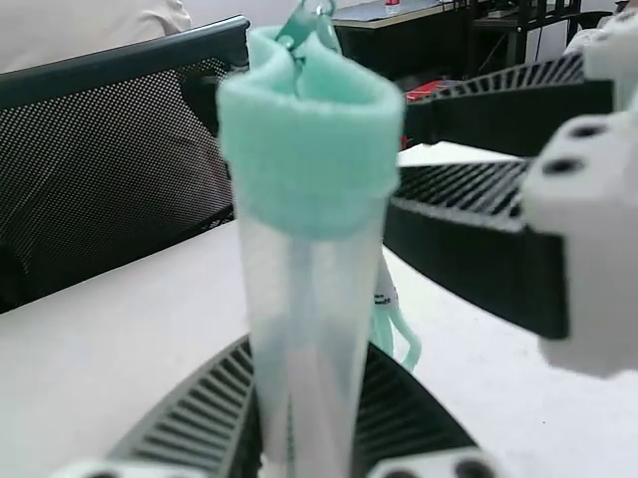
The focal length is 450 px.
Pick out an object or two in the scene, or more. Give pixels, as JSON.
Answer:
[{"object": "pouch", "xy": [304, 199]}]

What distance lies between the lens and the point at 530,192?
67 mm

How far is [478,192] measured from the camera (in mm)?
87

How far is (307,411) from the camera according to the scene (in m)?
0.128

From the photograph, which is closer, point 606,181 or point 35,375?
point 606,181

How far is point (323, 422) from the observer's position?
130 millimetres

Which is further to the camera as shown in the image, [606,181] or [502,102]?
[502,102]

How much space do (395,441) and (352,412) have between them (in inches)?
0.66

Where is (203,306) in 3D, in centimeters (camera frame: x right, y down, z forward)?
(-6.8, 4.8, 29.7)

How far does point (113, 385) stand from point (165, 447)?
0.551 ft

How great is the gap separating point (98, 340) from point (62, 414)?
0.166ft

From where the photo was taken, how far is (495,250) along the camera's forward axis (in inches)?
3.02

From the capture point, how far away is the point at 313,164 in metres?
0.104

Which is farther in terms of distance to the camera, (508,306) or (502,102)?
(502,102)

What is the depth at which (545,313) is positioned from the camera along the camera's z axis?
0.076 metres

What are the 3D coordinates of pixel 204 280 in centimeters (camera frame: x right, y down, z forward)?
(-7.2, 3.3, 31.6)

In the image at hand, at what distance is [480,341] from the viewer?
25.1 cm
